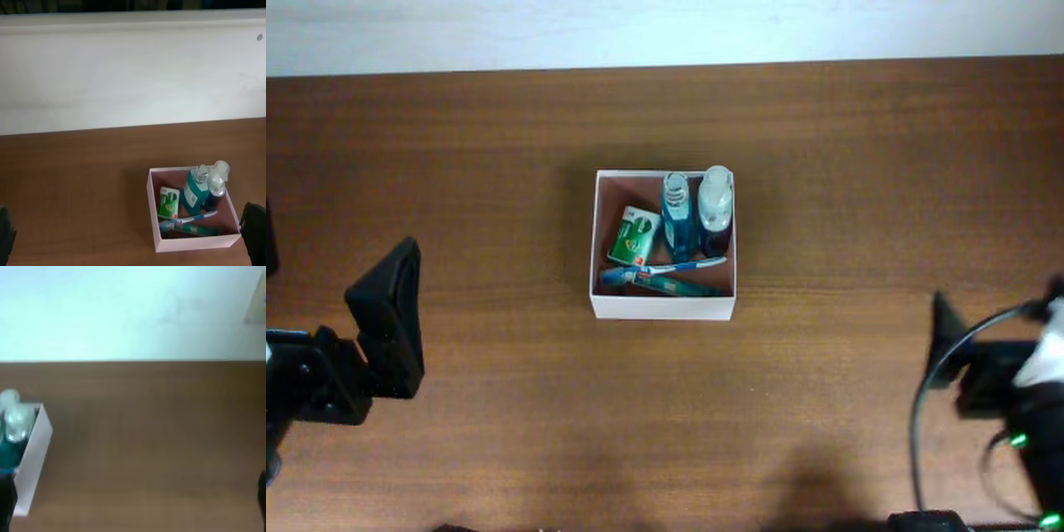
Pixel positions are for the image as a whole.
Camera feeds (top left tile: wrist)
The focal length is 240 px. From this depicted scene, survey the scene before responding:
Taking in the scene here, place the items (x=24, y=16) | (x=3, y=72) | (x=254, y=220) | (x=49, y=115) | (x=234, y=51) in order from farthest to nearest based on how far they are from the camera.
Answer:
(x=49, y=115)
(x=234, y=51)
(x=3, y=72)
(x=24, y=16)
(x=254, y=220)

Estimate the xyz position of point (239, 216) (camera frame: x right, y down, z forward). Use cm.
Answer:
(29.7, 23.4, 66.5)

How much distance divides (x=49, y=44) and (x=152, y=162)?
0.462m

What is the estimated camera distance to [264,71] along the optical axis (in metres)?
0.794

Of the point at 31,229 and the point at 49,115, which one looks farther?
the point at 49,115

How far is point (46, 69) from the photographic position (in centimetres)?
69.2

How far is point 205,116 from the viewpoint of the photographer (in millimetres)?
905

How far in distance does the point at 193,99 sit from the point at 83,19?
1.448 ft

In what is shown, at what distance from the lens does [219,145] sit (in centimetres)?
83.9

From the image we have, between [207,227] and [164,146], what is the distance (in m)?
0.293

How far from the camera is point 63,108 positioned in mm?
799

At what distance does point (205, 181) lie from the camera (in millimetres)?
580

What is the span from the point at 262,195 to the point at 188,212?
0.244 meters

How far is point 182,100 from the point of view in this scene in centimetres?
83.7

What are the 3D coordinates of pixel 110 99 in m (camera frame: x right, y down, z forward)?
(-0.075, -0.111, 0.795)

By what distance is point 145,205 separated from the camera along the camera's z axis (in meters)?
0.679

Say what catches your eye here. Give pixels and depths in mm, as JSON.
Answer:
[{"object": "white wall", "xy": [115, 74], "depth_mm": 730}]

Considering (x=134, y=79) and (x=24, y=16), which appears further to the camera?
(x=134, y=79)
